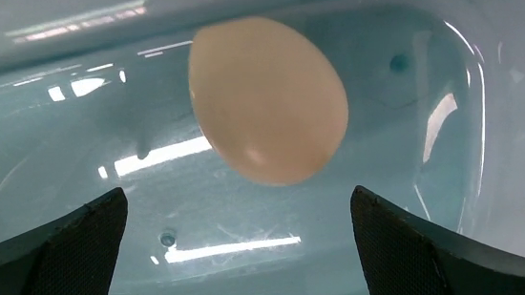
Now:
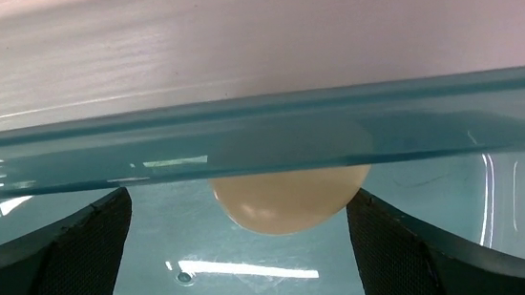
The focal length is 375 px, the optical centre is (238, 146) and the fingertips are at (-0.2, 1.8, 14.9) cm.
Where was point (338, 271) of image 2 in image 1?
[329, 221]
